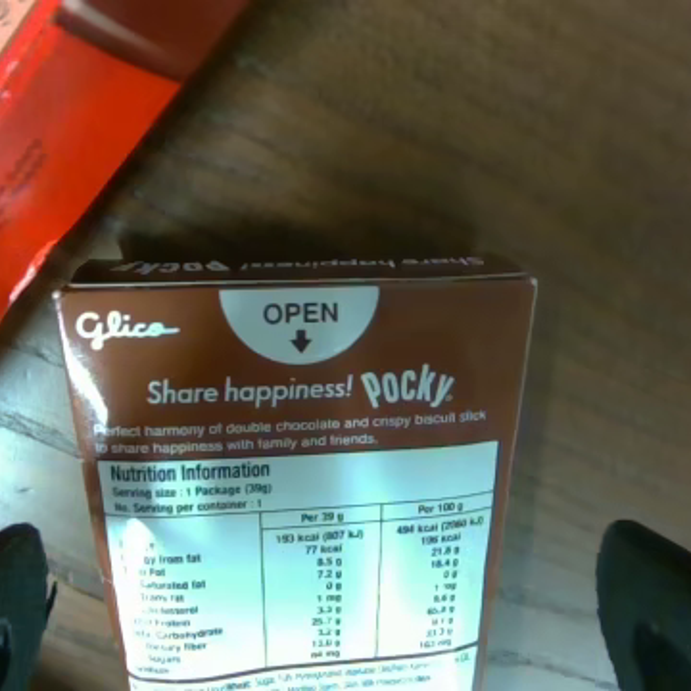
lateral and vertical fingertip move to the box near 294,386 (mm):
3 left / 23 up
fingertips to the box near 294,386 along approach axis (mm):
17
